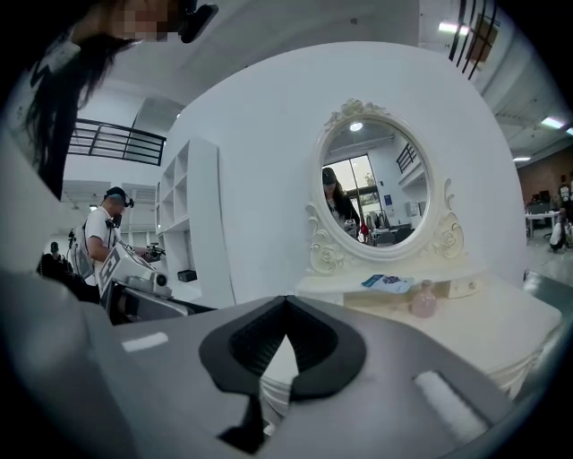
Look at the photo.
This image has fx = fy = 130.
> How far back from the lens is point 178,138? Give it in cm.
Approximately 154.5 cm.
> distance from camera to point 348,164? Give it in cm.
54.5 cm or so.
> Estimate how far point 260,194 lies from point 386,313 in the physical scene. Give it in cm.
My estimate is 79.1 cm.
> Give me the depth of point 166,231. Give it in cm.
Point 166,231 sits about 102.2 cm away.
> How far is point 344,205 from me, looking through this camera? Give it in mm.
That's 558 mm.
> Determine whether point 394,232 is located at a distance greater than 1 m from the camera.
nope
